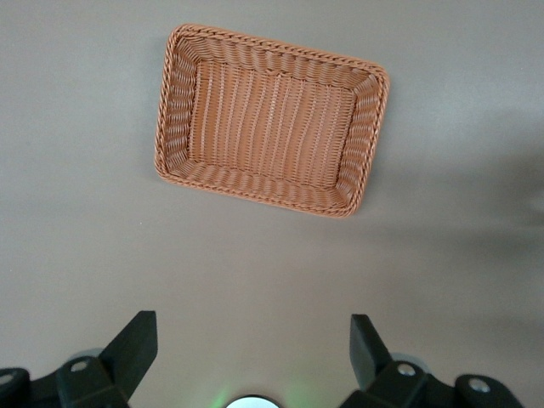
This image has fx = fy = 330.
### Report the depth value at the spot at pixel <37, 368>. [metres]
0.713 m

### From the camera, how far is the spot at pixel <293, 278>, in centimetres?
64.3 cm

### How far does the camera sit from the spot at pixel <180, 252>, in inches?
25.1 in

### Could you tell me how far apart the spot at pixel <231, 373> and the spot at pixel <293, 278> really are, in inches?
10.1 in

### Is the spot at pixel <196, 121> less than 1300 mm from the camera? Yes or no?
yes

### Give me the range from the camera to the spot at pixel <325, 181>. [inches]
23.3 in

